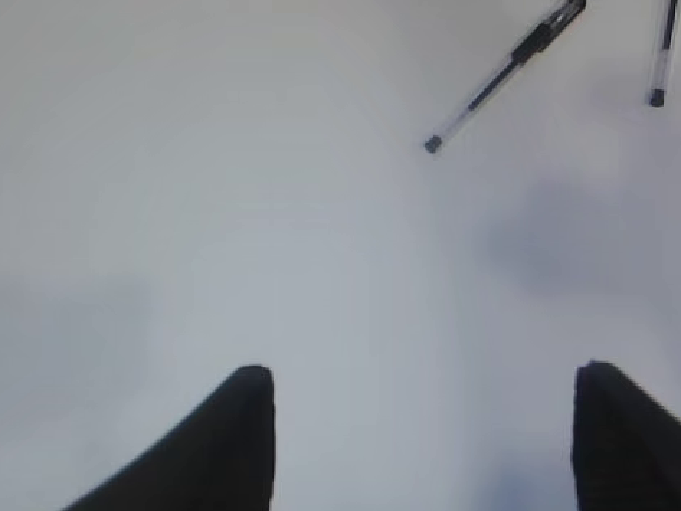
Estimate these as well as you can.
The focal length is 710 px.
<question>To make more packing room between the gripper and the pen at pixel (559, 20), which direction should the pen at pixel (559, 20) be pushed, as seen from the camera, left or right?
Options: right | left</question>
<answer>right</answer>
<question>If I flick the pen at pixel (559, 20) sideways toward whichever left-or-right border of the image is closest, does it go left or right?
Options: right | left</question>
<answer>right</answer>
